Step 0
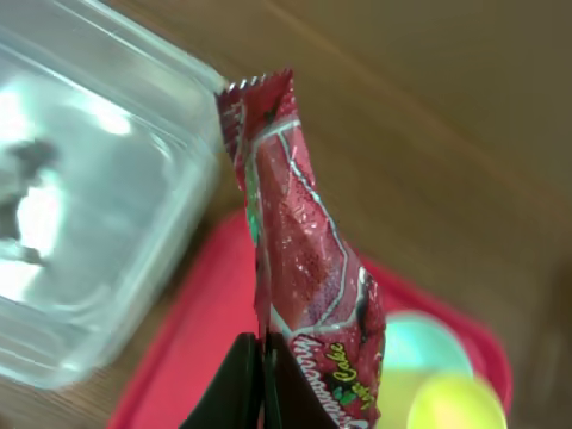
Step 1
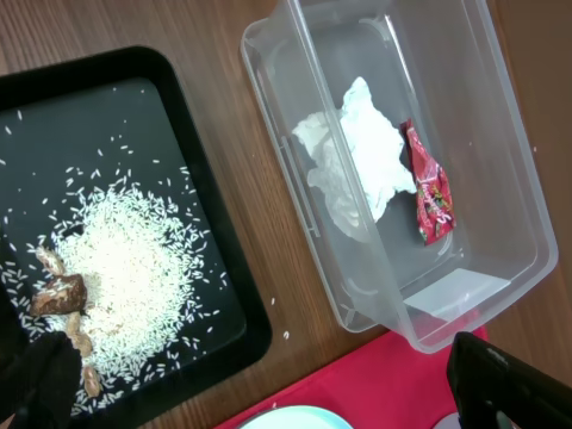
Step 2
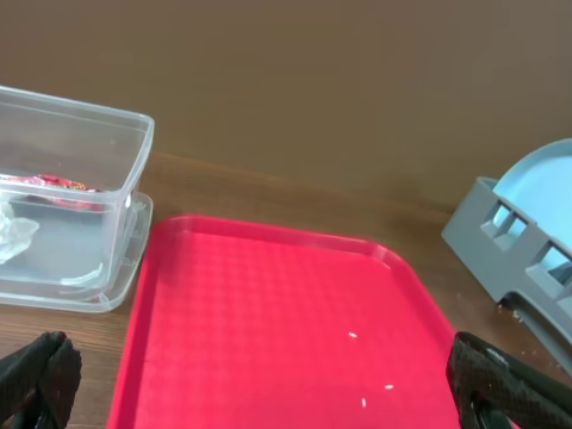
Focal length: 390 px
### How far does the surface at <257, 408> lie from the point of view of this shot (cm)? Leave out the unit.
26.8

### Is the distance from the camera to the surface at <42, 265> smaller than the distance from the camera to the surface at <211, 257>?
yes

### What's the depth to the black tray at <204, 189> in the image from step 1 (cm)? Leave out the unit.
34.0

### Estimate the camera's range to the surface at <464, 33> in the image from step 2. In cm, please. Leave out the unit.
55.6

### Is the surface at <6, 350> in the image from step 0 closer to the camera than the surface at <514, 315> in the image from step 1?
yes

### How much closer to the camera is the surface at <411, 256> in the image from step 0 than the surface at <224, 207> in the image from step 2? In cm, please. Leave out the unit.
13.6

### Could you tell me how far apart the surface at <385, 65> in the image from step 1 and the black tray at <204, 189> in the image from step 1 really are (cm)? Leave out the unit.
24.8

